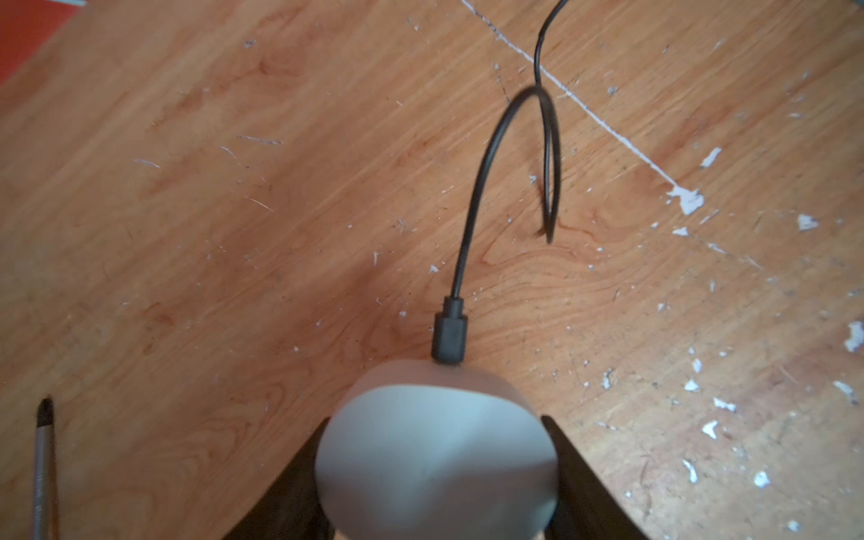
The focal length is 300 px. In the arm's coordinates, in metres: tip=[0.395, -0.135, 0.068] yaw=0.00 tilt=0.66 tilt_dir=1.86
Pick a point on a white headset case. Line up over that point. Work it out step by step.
White headset case: at (434, 467)
Spot straight below the gripper: (437, 432)
Offset right in the picture ≈ 0.006 m
Offset up in the picture ≈ 0.002 m
Picture right, in the arm's axes = (cos(yaw), sin(yaw)) = (cos(0.00), sin(0.00)) = (1.000, 0.000)
Picture up, in the arm's axes = (-sin(yaw), cos(yaw)) = (0.000, 1.000)
Move = offset right × picture right + offset up × picture up = 0.006 × (1.000, 0.000) + 0.002 × (0.000, 1.000) = (0.006, 0.002) m
Target = tip + move = (0.395, -0.135) + (0.006, 0.002) = (0.401, -0.133) m
Distance to move = √(0.006² + 0.002²) = 0.006 m
Lined up to begin with (within 0.02 m)? 0.006 < 0.02, so yes
